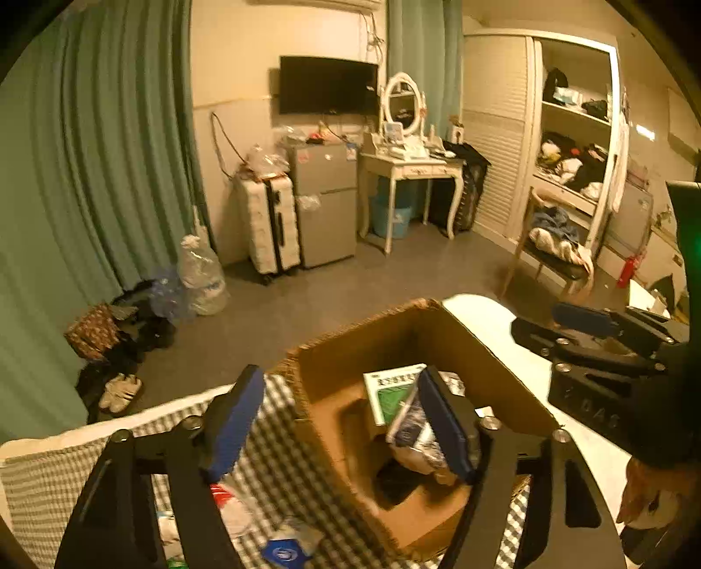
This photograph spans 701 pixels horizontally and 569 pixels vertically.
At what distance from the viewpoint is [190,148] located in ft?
4.222

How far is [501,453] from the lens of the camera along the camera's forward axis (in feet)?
0.212

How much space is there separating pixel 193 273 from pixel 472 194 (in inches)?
84.61

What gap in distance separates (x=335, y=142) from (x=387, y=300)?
0.976 metres

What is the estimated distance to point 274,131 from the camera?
4.824 ft

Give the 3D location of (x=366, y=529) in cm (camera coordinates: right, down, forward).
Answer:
(3.4, 29.2, 24.9)

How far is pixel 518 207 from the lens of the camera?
5.874 ft

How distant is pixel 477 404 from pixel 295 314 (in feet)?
3.924

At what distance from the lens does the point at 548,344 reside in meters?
0.117

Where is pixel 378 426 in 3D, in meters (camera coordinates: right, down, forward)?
(0.048, 0.156, 0.303)

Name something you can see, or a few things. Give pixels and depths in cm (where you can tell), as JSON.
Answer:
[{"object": "blue-labelled packet", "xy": [285, 547]}, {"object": "green medicine box", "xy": [390, 391], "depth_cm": 33.1}]

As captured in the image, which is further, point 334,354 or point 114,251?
point 114,251

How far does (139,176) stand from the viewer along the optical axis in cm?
123.0

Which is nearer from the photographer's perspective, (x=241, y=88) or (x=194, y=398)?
(x=194, y=398)

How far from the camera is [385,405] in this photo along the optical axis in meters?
0.317

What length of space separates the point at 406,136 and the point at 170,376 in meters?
2.200

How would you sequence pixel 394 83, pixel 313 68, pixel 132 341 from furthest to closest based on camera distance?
pixel 394 83, pixel 313 68, pixel 132 341

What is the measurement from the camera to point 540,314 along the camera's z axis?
1379mm
